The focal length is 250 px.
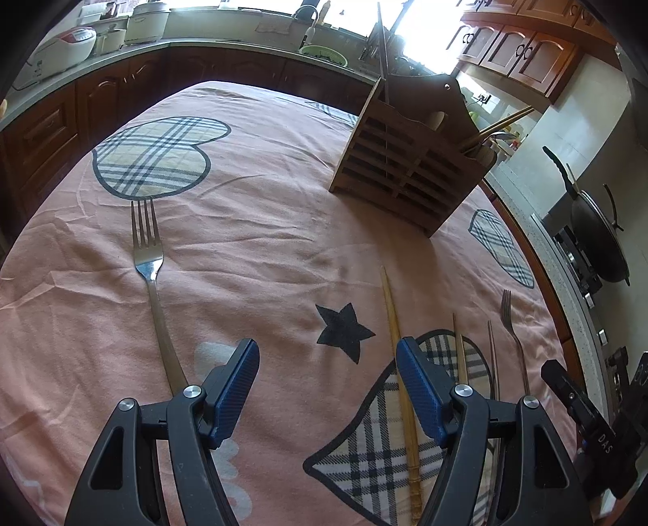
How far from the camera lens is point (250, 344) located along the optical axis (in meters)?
0.11

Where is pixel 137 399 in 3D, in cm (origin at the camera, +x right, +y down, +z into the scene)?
(-11.5, 7.6, 11.4)

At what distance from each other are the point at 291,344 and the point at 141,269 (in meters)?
0.13

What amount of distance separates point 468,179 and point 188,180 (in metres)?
0.31

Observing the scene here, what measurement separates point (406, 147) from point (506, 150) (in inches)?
46.84

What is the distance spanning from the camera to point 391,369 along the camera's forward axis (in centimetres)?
19.1

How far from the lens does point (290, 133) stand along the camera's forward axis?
36.8 centimetres

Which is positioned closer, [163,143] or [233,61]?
[163,143]

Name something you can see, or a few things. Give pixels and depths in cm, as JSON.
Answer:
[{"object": "pink cloth", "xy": [263, 251], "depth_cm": 21.2}, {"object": "black star", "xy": [344, 329], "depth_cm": 19.8}, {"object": "pale bamboo chopstick", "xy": [407, 418], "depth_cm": 17.0}]

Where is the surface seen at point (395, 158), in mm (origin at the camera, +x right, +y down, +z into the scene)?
(77, -127, 258)

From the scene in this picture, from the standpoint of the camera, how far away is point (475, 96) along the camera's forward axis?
1.40 meters

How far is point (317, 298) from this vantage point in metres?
0.20

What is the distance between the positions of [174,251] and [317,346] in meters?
0.13

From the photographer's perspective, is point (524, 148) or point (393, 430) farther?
point (524, 148)

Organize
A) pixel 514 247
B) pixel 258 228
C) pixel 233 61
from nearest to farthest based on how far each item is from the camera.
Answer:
pixel 258 228 < pixel 514 247 < pixel 233 61

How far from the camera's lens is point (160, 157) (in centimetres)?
23.5

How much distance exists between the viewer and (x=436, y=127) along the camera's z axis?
0.23 m

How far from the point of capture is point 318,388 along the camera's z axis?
16.5 centimetres
